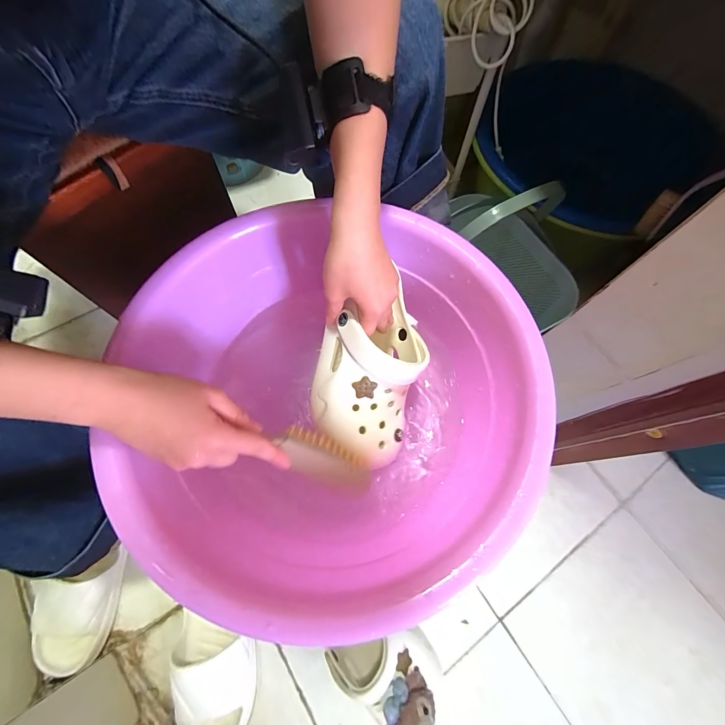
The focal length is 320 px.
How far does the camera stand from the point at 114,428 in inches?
9.35

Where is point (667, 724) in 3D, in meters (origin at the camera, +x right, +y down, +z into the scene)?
(0.437, 0.519, 0.462)

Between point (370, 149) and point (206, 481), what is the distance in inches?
13.78

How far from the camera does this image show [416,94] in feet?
1.083

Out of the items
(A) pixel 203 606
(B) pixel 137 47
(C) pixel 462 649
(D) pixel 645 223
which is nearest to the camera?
(A) pixel 203 606

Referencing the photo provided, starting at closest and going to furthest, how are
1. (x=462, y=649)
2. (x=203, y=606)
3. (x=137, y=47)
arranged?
(x=203, y=606) < (x=137, y=47) < (x=462, y=649)

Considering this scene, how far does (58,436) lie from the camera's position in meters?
0.359

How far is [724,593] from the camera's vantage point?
0.539m

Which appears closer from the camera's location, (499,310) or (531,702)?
(499,310)

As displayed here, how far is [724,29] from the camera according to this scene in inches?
22.06

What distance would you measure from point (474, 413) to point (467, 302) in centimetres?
13.1

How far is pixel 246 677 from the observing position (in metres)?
0.457

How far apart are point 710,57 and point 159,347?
1.022 metres

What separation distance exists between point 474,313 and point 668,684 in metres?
0.634

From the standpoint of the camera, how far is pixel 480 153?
23.54 inches

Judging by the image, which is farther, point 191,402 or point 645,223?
point 645,223

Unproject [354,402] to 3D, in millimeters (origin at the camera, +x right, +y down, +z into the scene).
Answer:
(-9, 44, 354)

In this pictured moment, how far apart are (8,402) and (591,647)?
2.523 feet

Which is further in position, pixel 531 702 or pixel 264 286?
pixel 531 702

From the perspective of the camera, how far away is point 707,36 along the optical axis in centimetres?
58.2

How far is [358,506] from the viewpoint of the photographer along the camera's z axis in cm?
39.1

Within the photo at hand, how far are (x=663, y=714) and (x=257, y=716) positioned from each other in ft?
1.914

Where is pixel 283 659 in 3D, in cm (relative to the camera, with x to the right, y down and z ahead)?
(-11.8, 44.6, 48.5)
